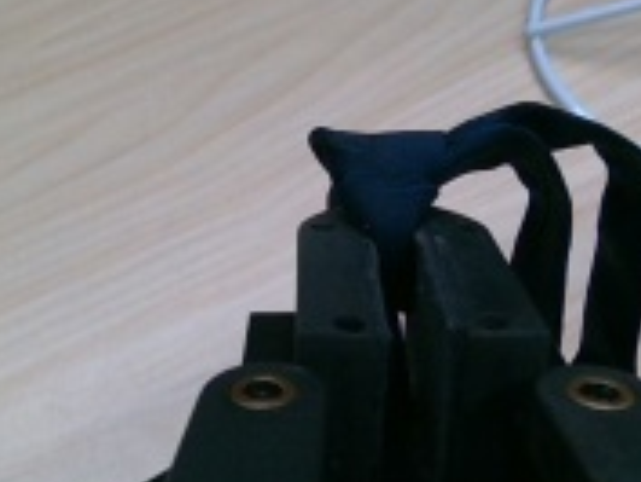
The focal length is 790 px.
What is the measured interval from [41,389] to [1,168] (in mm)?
90

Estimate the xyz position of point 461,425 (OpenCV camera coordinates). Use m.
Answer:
(0.015, 0.020, 0.083)

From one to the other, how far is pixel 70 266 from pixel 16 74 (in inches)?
3.72

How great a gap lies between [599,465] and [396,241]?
5.3cm

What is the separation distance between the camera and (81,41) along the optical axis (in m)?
0.320

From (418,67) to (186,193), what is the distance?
10.2 cm

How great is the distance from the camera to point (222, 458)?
0.066 meters

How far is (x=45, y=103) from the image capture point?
0.303 metres

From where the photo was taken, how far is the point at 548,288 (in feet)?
0.418

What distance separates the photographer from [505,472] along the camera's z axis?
0.275 feet

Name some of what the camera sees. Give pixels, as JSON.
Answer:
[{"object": "dark bow tie", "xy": [389, 168]}]

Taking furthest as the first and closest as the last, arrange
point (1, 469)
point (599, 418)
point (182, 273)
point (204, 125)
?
point (204, 125)
point (182, 273)
point (1, 469)
point (599, 418)

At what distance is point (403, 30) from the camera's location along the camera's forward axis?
31.6 centimetres

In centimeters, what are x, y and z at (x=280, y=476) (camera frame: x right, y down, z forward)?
(-0.3, 1.9, 6.4)

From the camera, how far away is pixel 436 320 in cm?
8.8

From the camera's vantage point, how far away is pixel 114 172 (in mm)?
284

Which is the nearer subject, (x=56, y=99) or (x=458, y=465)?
(x=458, y=465)

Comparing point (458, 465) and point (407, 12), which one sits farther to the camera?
point (407, 12)
